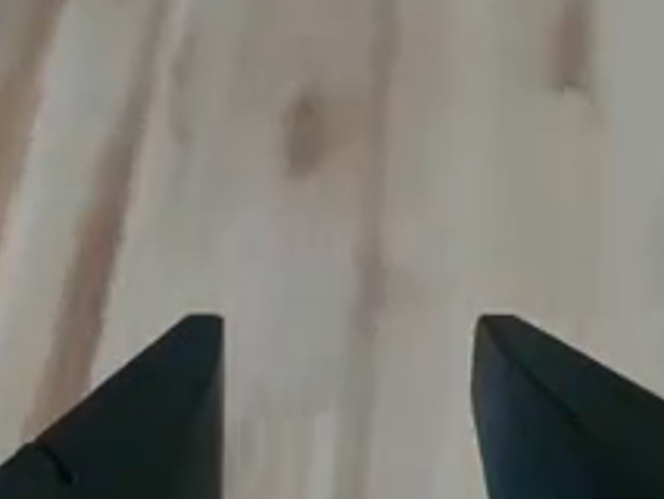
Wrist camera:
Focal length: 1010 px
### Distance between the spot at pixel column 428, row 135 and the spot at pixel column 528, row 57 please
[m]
Around 0.059 metres

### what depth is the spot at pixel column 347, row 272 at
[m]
Around 0.383 metres

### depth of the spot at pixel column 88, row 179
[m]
Around 0.386 metres

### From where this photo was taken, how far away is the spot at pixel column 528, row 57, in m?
Around 0.427 metres

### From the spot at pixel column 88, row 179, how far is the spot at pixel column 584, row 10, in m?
Around 0.224 metres

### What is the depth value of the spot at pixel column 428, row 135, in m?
Around 0.408 metres

